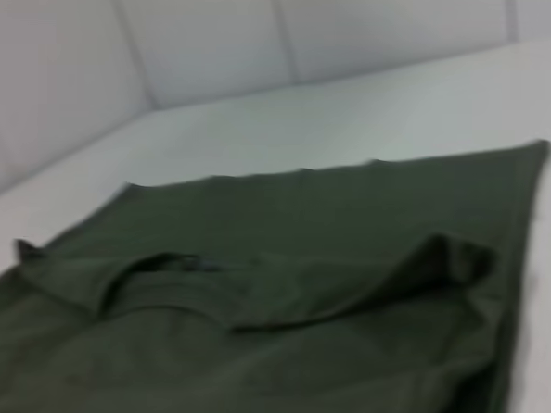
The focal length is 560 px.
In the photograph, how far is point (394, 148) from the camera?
63.6cm

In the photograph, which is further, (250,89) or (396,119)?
(250,89)

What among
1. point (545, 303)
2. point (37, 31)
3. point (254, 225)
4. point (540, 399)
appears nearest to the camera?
point (540, 399)

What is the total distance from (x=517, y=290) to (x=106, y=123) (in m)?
1.024

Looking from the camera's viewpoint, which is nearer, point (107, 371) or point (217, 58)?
point (107, 371)

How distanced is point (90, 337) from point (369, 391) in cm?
24.3

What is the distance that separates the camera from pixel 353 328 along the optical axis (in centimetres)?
35.0

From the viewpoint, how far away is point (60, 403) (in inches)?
14.60

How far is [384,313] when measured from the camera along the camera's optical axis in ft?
1.161

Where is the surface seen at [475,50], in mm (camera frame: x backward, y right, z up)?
(-924, 326, 255)

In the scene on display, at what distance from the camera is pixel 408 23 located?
94.6 cm

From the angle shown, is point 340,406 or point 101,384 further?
point 101,384

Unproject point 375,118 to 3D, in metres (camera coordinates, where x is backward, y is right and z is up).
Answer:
(-0.771, 0.137, 0.122)

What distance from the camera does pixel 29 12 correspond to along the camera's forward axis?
105.2 cm

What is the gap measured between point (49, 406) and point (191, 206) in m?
0.314

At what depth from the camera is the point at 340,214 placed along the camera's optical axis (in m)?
0.515

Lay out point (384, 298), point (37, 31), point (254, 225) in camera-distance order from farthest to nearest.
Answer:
point (37, 31) → point (254, 225) → point (384, 298)

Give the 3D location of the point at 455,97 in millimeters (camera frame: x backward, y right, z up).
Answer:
(-745, 238, 144)

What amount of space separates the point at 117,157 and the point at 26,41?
0.940 ft

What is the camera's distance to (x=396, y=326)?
0.339 m

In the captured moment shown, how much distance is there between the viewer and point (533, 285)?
0.341 metres

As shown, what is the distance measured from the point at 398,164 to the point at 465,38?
441 mm

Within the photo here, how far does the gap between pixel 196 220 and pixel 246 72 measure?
60.3 centimetres
